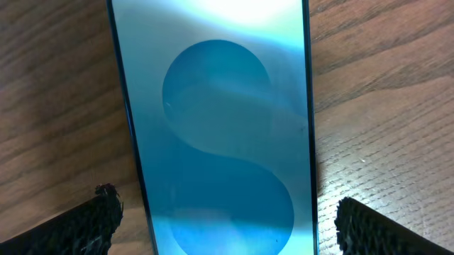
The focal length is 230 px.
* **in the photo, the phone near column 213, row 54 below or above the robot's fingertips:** Above.
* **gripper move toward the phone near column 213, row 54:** 0.005 m to the left, 0.058 m up, 0.023 m forward.
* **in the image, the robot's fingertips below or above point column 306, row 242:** Above.
